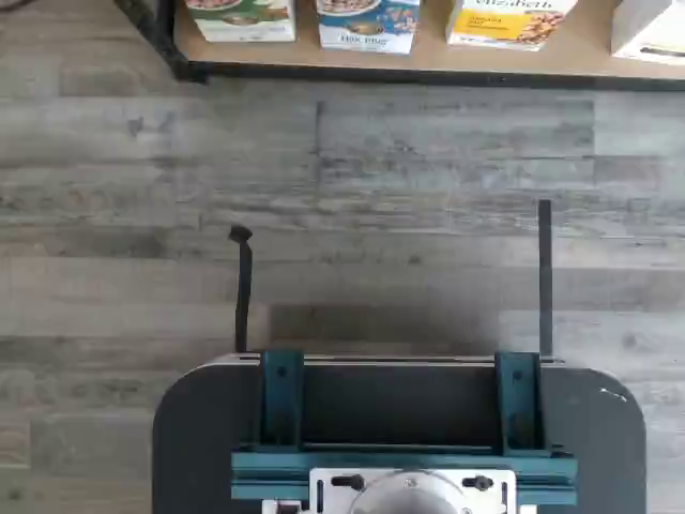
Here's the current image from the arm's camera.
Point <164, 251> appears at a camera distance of 100.5 cm.
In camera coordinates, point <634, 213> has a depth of 100.6 cm.
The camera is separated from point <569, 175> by 99.7 cm.
